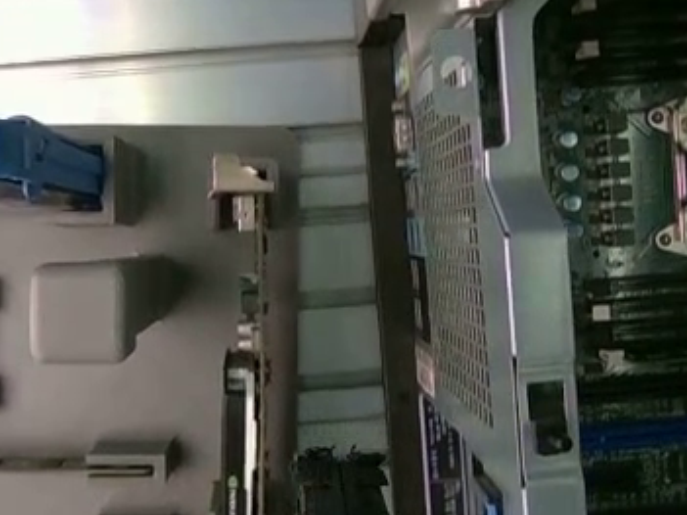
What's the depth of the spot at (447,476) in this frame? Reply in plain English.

I'd estimate 360 mm.

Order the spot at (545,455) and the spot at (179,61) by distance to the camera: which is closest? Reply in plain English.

The spot at (545,455) is nearer the lens.

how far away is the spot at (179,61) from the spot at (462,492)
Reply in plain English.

approx 242 mm

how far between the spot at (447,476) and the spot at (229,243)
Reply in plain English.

Best guess: 148 mm.

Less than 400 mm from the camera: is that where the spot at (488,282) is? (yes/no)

yes

